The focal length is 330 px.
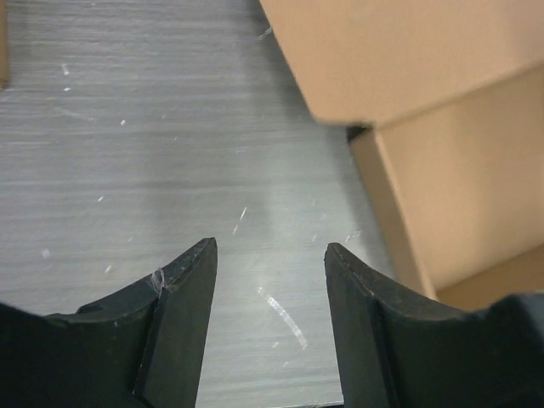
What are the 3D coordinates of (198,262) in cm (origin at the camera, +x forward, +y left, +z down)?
(11.4, 2.5, 1.9)

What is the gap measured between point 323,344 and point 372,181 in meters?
0.171

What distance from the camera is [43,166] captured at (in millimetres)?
296

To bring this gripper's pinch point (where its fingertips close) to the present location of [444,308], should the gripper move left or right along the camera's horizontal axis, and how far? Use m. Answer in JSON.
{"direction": "right", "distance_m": 0.041}

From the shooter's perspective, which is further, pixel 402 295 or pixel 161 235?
pixel 161 235

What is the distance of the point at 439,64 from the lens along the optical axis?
0.909ft

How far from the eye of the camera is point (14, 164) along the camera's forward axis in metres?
0.293

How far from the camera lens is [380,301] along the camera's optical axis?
0.260ft

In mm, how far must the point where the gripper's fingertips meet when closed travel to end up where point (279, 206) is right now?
175

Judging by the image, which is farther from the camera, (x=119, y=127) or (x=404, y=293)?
(x=119, y=127)

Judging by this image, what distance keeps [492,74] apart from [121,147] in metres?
0.330

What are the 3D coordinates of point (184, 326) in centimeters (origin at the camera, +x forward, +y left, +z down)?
(9.7, 2.6, 3.5)

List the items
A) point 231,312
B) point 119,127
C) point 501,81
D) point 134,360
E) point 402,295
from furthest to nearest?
point 501,81 > point 231,312 > point 119,127 > point 402,295 > point 134,360

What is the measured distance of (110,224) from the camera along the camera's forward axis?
1.002 feet

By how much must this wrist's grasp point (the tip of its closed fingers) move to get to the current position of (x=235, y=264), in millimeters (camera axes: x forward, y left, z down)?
(172, 34, 40)

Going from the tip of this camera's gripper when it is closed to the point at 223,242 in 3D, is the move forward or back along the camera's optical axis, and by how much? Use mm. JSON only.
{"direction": "forward", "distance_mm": 169}

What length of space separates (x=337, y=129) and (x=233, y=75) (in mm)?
112

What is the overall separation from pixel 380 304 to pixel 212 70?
0.288m

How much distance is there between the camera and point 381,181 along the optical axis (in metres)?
0.286

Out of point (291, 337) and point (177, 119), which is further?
point (291, 337)

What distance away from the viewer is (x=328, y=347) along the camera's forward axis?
338mm

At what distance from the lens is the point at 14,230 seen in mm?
296

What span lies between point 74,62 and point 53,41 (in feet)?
0.079

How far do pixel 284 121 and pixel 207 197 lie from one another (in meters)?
0.103

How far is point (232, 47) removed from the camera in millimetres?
310

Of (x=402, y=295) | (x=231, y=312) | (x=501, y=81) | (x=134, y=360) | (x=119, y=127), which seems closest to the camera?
(x=134, y=360)

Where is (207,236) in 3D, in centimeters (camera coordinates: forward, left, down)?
(31.7, 6.1, 2.9)
